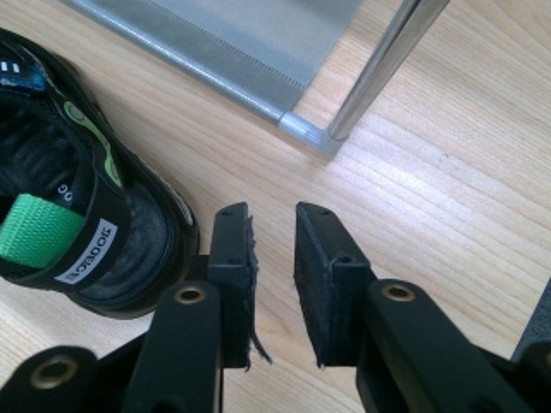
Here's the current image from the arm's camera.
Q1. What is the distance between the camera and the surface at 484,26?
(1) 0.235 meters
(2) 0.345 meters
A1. (1)

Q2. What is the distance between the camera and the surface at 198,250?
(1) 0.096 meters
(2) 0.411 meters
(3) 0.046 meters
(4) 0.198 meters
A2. (4)

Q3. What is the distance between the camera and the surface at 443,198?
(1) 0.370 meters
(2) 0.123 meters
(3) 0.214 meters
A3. (3)

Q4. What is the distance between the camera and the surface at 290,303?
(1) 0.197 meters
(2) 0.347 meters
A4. (1)

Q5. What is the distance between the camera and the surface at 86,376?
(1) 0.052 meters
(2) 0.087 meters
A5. (1)

